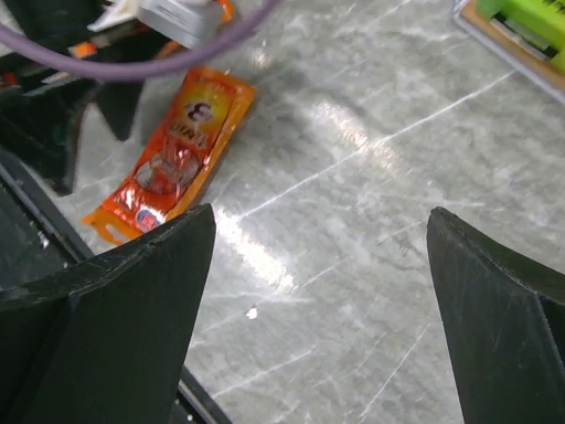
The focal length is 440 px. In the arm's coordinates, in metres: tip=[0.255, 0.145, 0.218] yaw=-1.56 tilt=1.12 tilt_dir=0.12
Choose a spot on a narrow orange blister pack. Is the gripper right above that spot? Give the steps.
Narrow orange blister pack: pixel (212, 101)
Where the gripper would land: (387, 244)
Error right in the picture ≈ -0.153 m
Error up in the picture ≈ 0.127 m
Picture right, in the arm's axes = (cos(yaw), sin(yaw)) = (cos(-1.56), sin(-1.56)) = (0.011, -1.000)
Picture up, in the arm's axes = (-sin(yaw), cos(yaw)) = (1.000, 0.011)
Move = error right * picture right + error up * picture up = -0.153 * (0.011, -1.000) + 0.127 * (1.000, 0.011) = (0.125, 0.154) m
Target = tip + move = (0.255, 0.145) + (0.125, 0.154) = (0.380, 0.299) m
Length of the move = sqrt(0.125^2 + 0.154^2) = 0.198 m
Lined up (within 0.02 m)? 0.198 >= 0.02, so no
